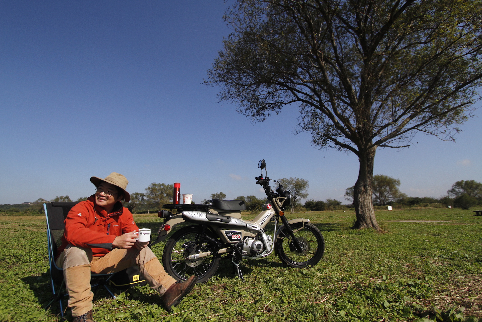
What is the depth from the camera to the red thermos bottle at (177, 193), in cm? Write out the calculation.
Edge pixels: (177, 182), (176, 204)
Physical size across the view ≈ 34.5 cm
Size in pixels = √((177 - 176)² + (204 - 182)²) = 22 px
Focal length ≈ 250 px
Depth = focal length × physical size / size in pixels = 250 × 34.5 / 22 = 392.0 cm
